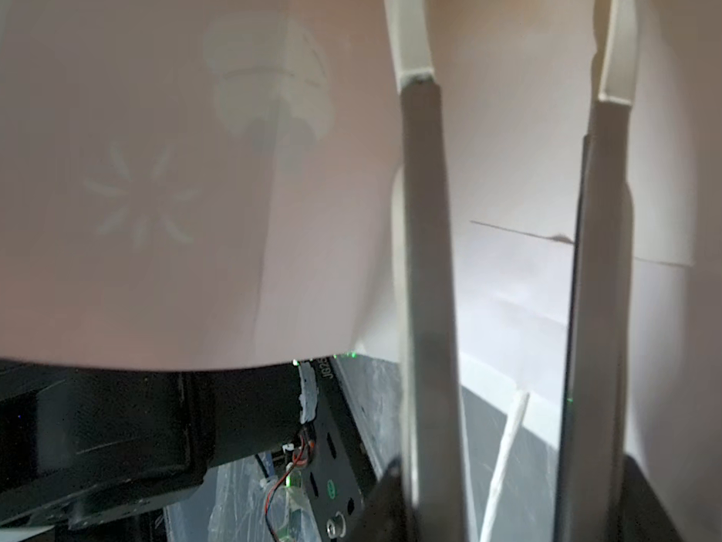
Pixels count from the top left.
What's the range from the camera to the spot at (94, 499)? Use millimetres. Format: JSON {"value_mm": 307}
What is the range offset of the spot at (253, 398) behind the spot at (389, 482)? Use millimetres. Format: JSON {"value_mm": 267}
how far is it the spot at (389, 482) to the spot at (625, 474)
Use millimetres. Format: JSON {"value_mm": 39}
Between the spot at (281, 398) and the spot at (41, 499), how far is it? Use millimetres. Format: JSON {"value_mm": 117}
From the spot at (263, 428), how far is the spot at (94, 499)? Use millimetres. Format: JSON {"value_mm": 85}
